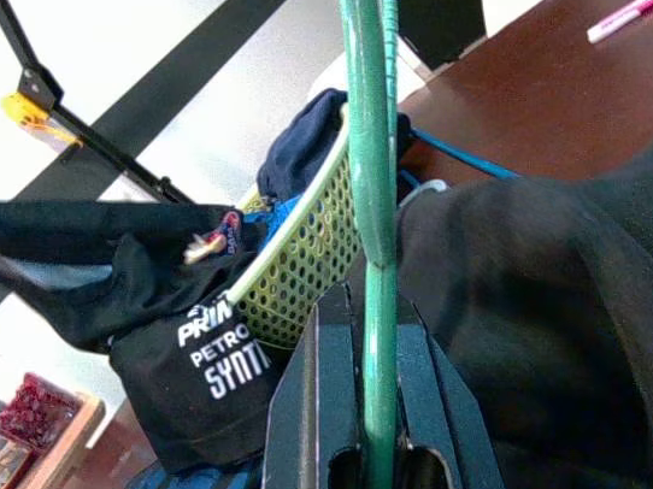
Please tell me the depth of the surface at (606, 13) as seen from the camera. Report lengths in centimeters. 32.9
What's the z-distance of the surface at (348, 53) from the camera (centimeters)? 6.7
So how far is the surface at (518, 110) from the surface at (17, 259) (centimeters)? 35.3
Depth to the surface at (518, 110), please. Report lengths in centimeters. 33.2
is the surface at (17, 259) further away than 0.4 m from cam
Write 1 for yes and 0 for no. 0
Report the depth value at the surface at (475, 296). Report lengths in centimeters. 13.7
